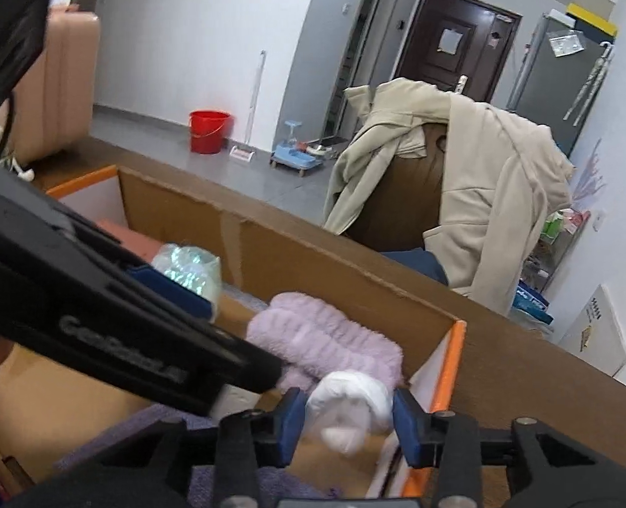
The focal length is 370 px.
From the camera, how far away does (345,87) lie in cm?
342.2

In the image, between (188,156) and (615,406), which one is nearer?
(615,406)

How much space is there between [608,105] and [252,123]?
7.953ft

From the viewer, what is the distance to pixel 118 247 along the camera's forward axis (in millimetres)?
168

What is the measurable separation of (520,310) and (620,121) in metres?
1.13

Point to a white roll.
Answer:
[349, 409]

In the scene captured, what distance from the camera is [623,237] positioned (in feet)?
3.07

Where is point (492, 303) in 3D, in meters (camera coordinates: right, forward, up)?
(0.413, 0.783, -0.107)

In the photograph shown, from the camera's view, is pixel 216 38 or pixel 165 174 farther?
pixel 216 38

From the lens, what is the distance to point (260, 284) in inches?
11.10

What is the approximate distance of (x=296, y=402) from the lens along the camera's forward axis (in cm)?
11.8

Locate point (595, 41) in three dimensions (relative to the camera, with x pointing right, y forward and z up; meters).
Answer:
(1.843, 1.698, 1.589)

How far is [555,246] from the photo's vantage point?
147.7cm

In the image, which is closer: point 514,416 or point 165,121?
point 514,416

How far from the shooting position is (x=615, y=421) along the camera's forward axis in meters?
0.25

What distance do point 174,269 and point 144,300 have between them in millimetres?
140

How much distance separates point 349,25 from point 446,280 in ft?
9.37

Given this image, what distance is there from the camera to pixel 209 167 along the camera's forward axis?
248.8 cm
